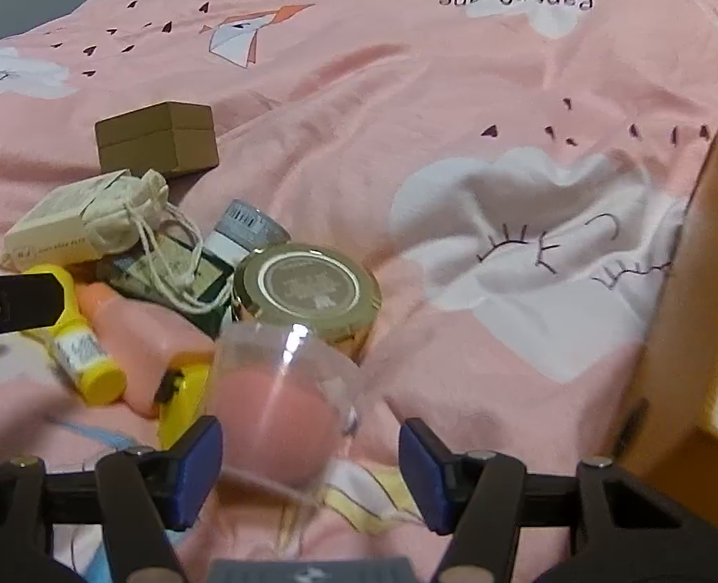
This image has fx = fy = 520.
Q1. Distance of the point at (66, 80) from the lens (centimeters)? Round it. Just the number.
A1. 39

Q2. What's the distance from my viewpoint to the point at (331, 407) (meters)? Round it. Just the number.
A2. 0.20

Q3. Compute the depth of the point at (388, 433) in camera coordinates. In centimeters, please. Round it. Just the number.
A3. 22

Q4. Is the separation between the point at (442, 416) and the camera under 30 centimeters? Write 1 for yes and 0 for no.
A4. 1

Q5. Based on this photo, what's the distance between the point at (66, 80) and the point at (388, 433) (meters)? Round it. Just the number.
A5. 0.40

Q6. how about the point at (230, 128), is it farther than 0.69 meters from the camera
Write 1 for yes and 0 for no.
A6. 0

